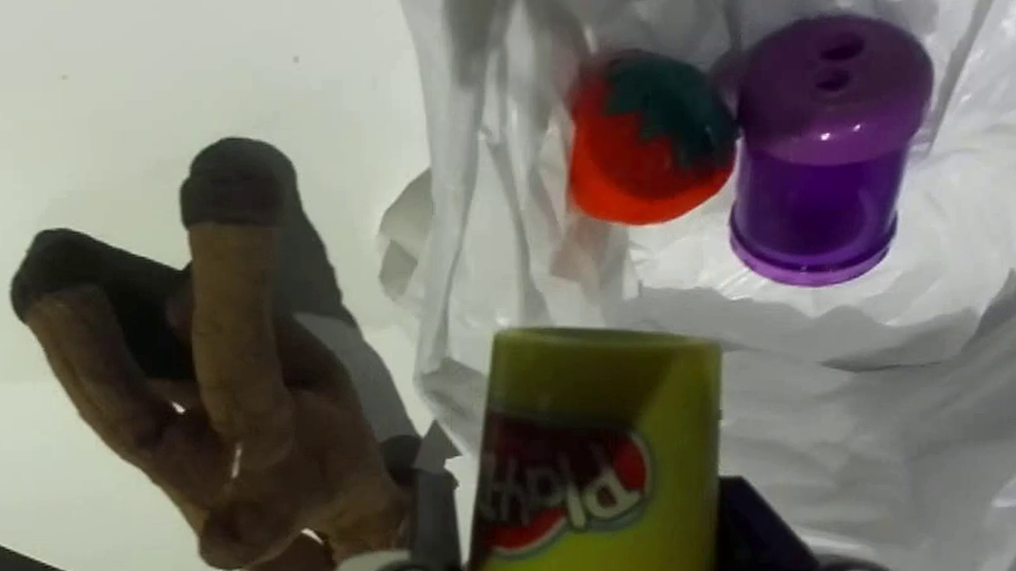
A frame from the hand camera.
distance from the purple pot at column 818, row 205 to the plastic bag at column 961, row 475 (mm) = 113
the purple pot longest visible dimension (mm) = 74
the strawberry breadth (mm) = 43
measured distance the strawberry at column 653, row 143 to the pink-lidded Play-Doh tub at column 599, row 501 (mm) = 138
